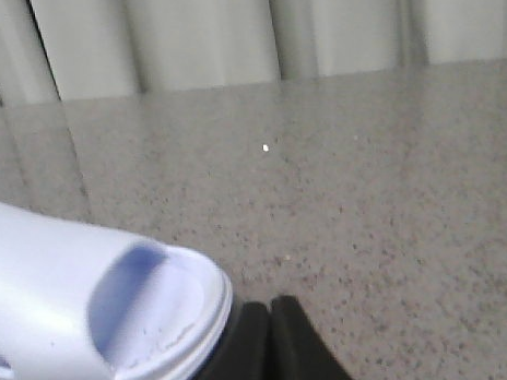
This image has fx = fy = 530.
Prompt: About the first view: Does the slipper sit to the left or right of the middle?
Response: left

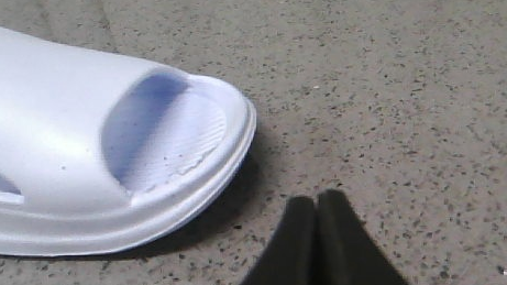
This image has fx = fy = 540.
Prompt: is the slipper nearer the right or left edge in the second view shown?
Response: left

